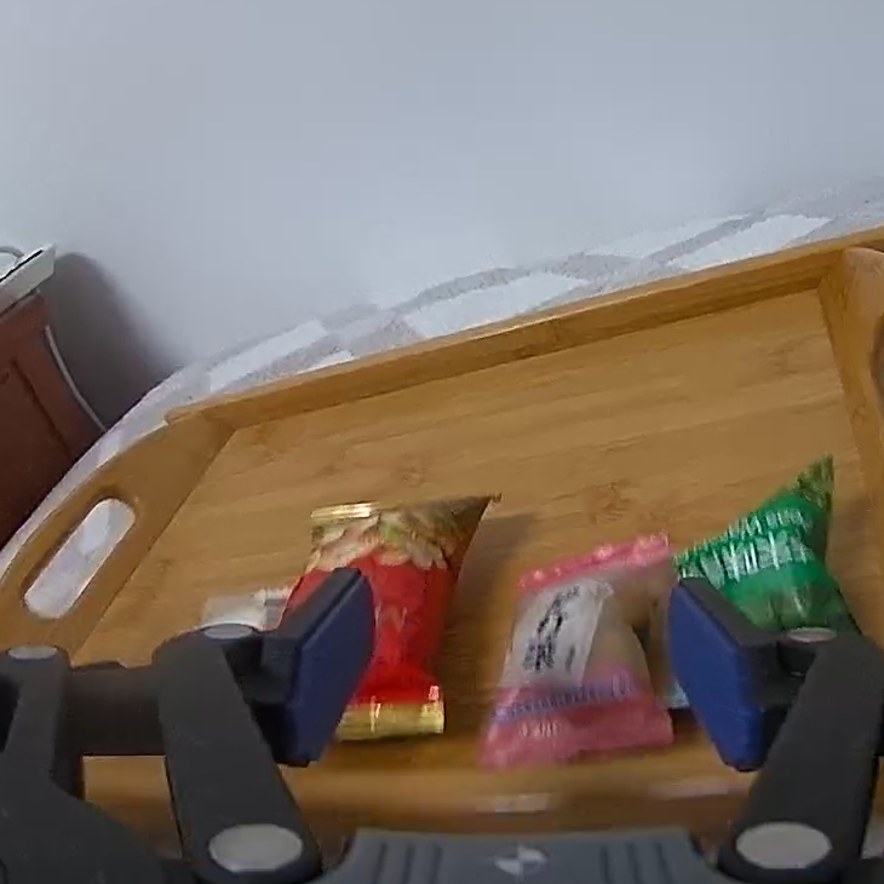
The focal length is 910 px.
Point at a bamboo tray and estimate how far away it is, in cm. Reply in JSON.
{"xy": [596, 400], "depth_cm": 35.4}
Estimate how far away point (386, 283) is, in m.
0.671
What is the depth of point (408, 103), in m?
0.600
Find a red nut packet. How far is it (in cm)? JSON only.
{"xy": [396, 618], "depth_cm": 22.9}
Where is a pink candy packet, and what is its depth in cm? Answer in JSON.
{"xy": [578, 654], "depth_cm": 20.2}
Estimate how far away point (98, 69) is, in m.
0.621
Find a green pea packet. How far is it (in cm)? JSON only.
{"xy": [765, 563], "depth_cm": 19.6}
